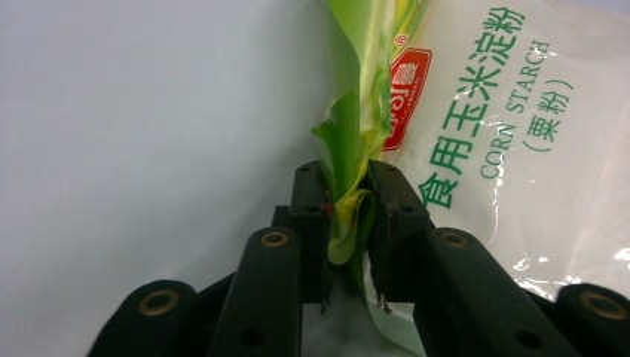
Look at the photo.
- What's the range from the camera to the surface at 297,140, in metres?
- 0.126 metres.
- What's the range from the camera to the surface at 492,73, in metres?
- 0.100 metres.
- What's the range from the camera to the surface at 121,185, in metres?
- 0.118 metres.
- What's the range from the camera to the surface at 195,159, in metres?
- 0.122 metres.
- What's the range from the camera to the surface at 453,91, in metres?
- 0.100 metres.
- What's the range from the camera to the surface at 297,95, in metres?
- 0.135 metres.
